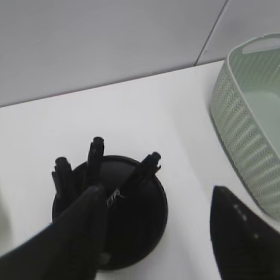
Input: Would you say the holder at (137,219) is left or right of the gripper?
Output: left
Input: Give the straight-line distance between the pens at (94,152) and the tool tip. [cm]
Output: 10.1
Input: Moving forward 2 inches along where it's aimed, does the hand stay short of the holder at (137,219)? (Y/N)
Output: Y
